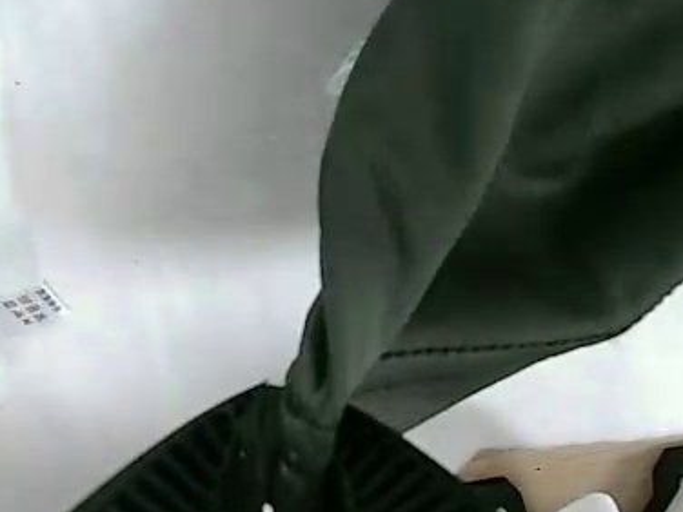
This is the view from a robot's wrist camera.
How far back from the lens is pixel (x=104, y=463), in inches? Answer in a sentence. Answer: It's about 8.1 inches away.
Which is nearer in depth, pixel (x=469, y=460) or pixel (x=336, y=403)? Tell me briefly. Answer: Closer: pixel (x=336, y=403)
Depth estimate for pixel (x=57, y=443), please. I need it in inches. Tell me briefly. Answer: About 8.0 inches.
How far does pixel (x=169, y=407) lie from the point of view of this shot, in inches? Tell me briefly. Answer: 7.9 inches or so.
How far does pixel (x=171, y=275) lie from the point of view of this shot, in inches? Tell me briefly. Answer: 7.4 inches from the camera.
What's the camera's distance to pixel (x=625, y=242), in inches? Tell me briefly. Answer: About 6.9 inches.
